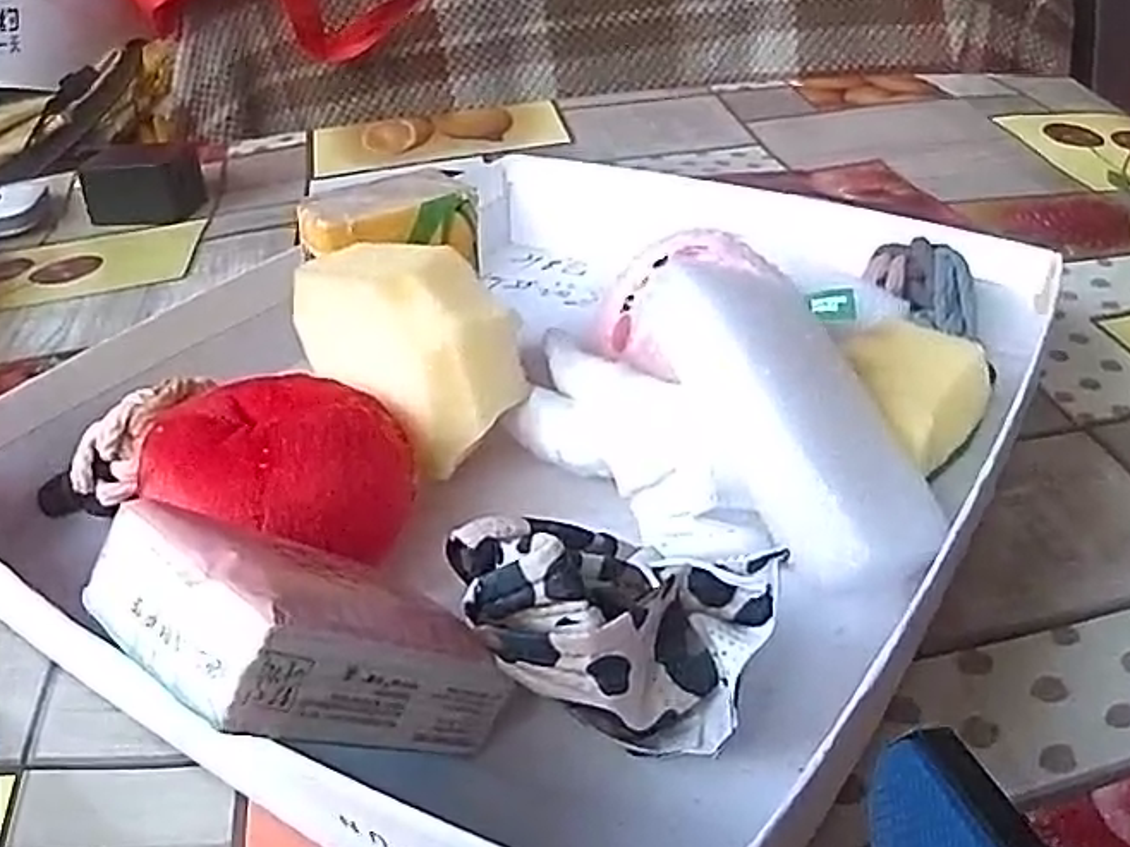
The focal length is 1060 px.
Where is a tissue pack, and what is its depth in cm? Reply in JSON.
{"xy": [301, 648], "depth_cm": 16.8}
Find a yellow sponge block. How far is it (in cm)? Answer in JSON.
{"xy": [407, 346], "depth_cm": 26.5}
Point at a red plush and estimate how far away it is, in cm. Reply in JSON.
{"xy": [282, 457], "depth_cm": 24.3}
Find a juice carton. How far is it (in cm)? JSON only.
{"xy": [383, 220], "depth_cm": 30.6}
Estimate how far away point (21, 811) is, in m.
0.216
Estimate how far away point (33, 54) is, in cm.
83.9
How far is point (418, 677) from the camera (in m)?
0.192
